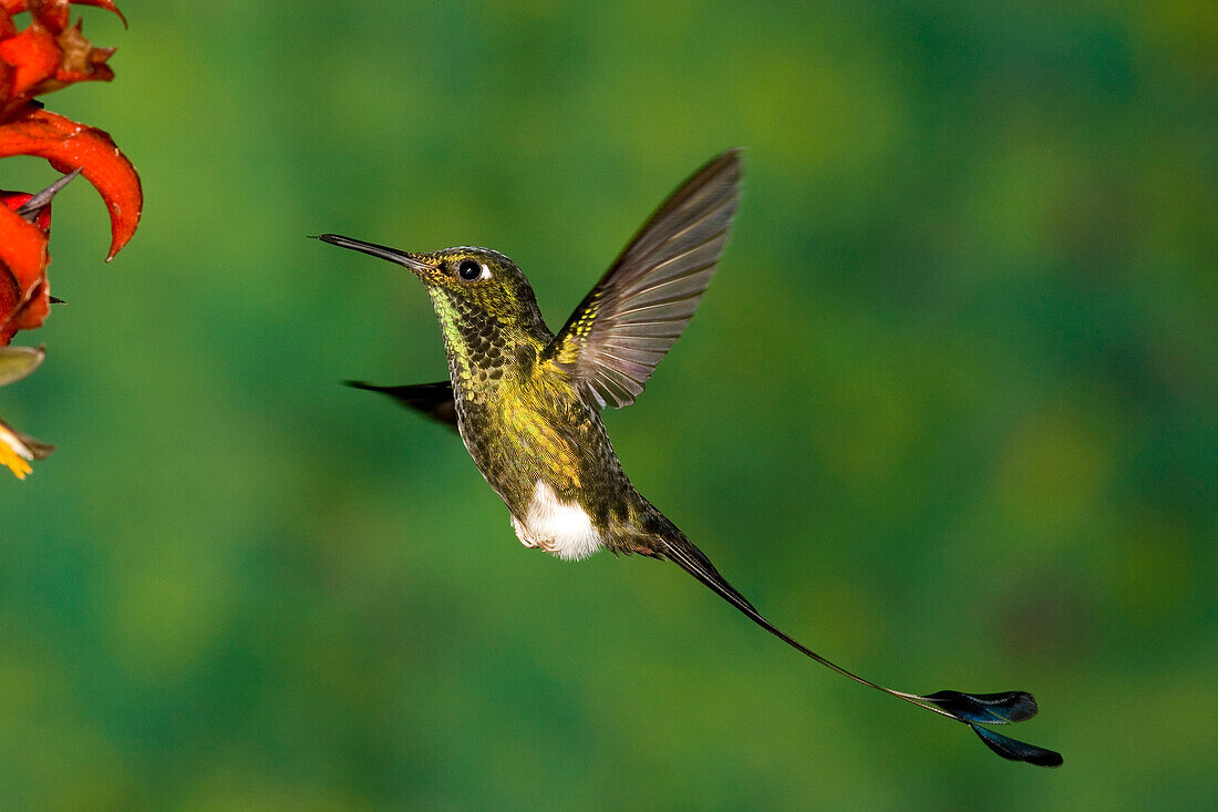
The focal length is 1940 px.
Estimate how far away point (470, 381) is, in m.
0.244
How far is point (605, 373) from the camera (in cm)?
25.3
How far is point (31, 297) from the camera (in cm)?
18.2
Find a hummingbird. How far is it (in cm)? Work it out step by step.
Pixel: (585, 374)
Edge pixels: (323, 234), (1054, 764)
Span in the image = sqrt((1054 - 323)^2 + (764 - 234)^2) = 903 px
Real span: about 11.5 cm
Depth = focal length * real span / span in the image = 1940 * 11.5 / 903 = 24.7 cm
